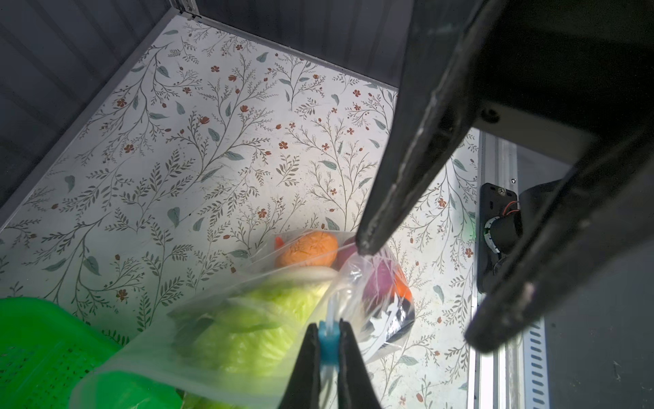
> Looking at this photo, what's the depth of the surface at (437, 284)?
Options: 0.381 m | 0.249 m
0.381 m
> Determine the distance from the surface at (594, 365) to the surface at (187, 209).
Options: 0.151 m | 0.325 m | 0.700 m | 0.070 m
0.700 m
> Quick one: depth of the surface at (506, 131)?
Options: 0.097 m | 0.238 m | 0.152 m | 0.062 m
0.097 m
> Checking: how far is the surface at (437, 284) from the surface at (335, 31)?
Options: 1.327 m | 0.521 m | 0.832 m
0.521 m
> In terms of distance to the camera, which is greater: the surface at (335, 31) or the surface at (363, 367)?
Options: the surface at (335, 31) | the surface at (363, 367)
the surface at (335, 31)
